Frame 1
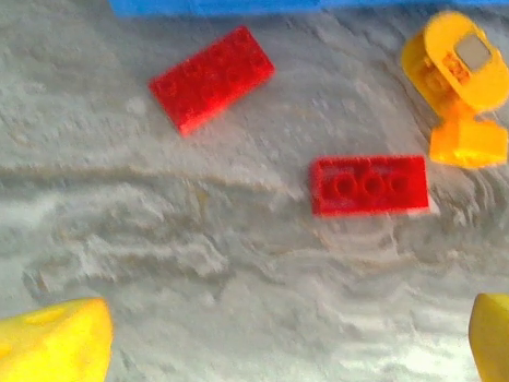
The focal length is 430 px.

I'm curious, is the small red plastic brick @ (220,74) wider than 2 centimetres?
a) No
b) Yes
b) Yes
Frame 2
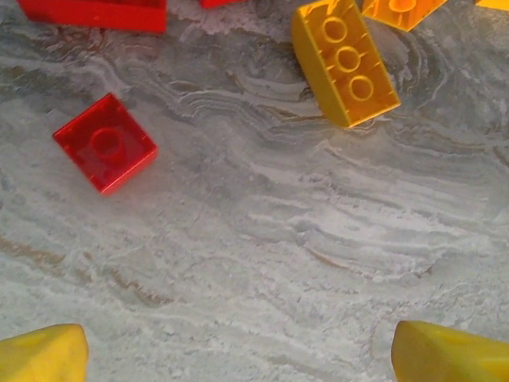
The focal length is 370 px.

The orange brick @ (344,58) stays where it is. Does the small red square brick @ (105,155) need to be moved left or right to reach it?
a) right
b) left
a) right
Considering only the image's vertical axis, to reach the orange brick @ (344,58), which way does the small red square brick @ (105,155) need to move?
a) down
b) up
b) up
